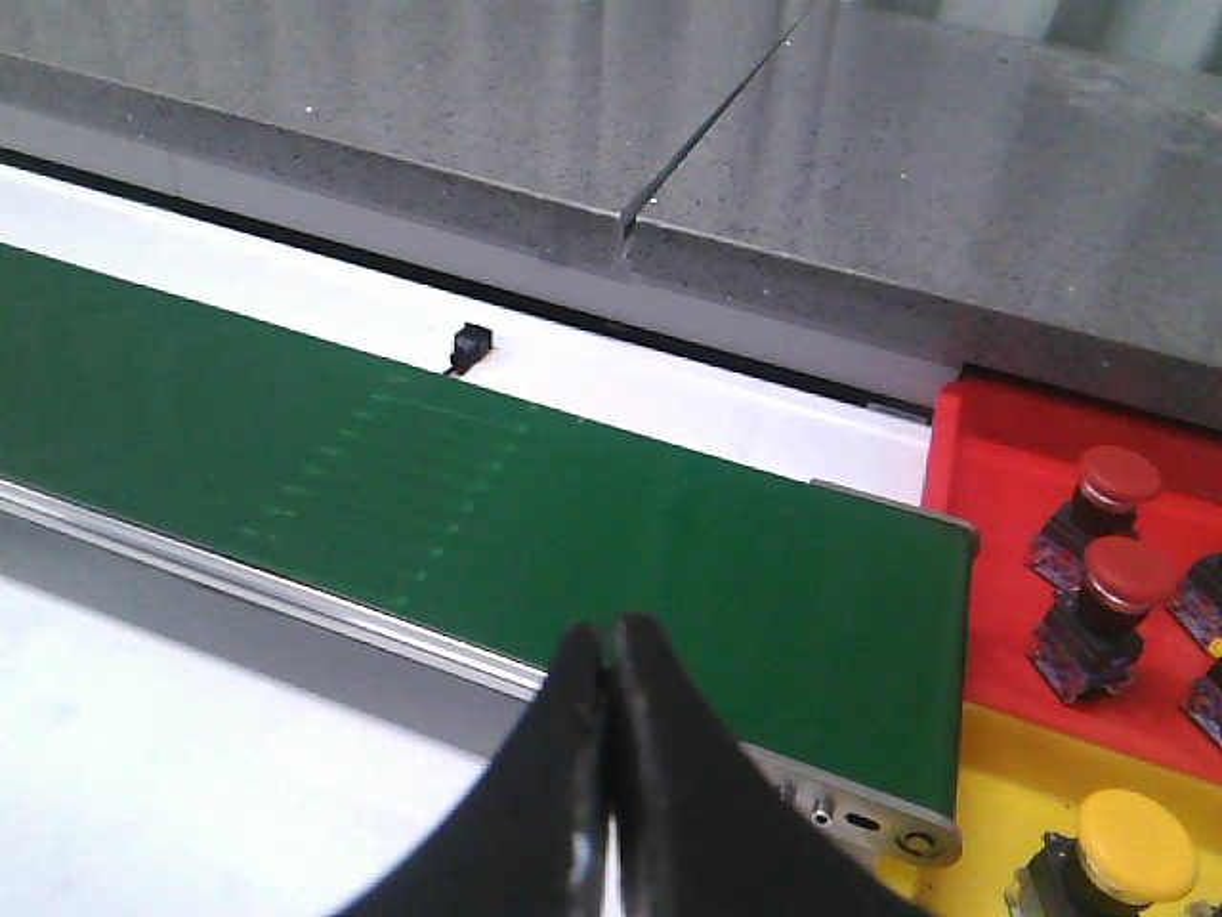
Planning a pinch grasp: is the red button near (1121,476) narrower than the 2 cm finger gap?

nope

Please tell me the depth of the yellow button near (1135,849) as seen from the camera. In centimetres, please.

Close to 30.7 cm.

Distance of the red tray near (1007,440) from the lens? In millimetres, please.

Approximately 585 mm.

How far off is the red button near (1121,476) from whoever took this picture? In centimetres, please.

I'd estimate 45.4 cm.

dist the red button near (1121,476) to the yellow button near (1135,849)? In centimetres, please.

Approximately 20.1 cm.

